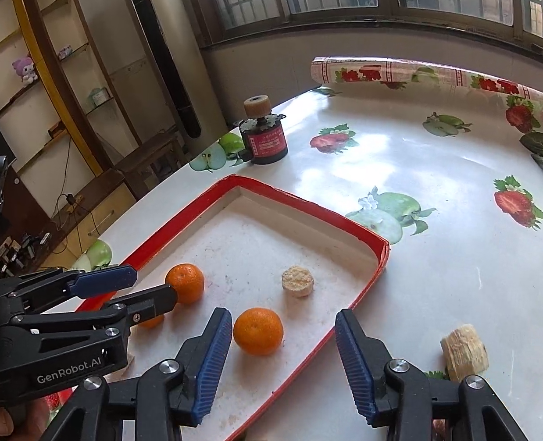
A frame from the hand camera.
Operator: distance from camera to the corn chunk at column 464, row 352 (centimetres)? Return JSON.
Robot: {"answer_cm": 12.1}
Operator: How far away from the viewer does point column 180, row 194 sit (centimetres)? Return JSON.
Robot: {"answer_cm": 35.8}
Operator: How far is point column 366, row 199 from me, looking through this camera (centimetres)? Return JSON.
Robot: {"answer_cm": 27.2}
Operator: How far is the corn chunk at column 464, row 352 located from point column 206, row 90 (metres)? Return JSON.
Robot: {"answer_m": 2.032}
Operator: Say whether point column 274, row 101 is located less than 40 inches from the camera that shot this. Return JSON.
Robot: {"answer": false}
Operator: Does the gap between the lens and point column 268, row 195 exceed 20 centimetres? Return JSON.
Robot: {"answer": true}
